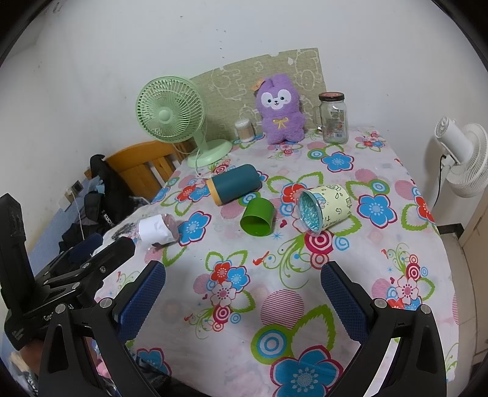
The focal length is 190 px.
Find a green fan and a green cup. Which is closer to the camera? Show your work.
Green fan: pixel (170, 106), depth ≈ 42.7 cm
Green cup: pixel (261, 207), depth ≈ 30.4 cm
Comparison: 30.4 < 42.7
Answer: green cup
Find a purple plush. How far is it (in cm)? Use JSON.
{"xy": [277, 100], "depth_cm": 47.8}
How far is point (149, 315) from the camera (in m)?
0.261
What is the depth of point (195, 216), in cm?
41.9
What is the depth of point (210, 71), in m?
0.513
